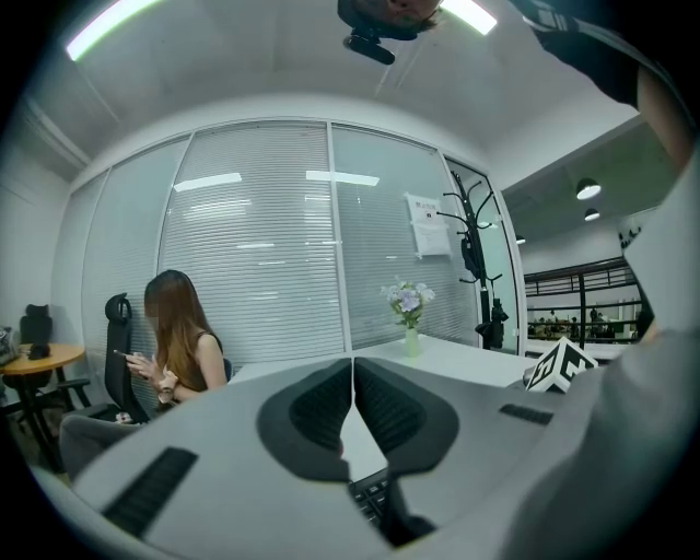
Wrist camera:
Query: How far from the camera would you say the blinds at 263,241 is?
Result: roughly 0.773 metres
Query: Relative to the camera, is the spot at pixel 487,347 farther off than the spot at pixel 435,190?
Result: no
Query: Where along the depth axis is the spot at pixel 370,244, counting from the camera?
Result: roughly 0.926 metres
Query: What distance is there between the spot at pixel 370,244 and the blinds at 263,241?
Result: roughly 0.580 metres
